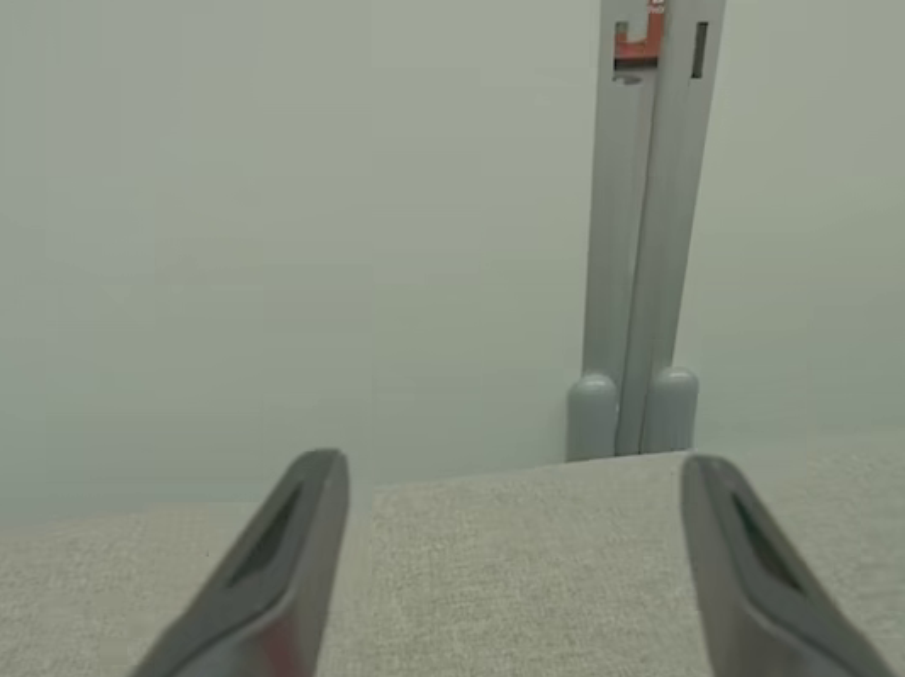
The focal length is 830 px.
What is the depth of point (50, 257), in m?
0.554
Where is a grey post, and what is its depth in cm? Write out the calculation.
Pixel: (652, 155)
Edge pixels: (592, 151), (702, 159)
Span in the image = √((702 - 592)² + (159 - 151)²) = 110 px
True span ≈ 7.8 cm
Depth = focal length · true span / span in the image = 830 · 7.8 / 110 = 58.9 cm
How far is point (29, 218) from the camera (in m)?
0.537
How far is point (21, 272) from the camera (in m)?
0.558
